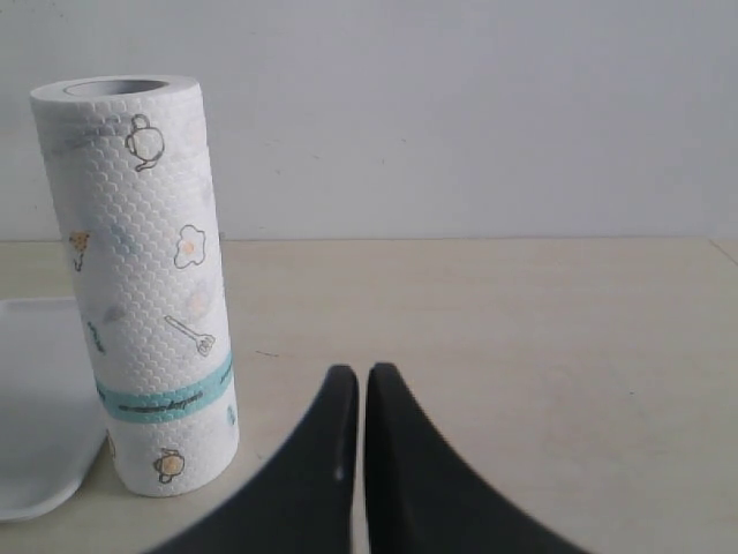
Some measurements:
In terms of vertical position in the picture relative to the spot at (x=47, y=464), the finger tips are further up.
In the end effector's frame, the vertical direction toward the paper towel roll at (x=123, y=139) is up.
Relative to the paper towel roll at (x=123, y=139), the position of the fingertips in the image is lower.
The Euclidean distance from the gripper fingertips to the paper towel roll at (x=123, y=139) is 8 inches.
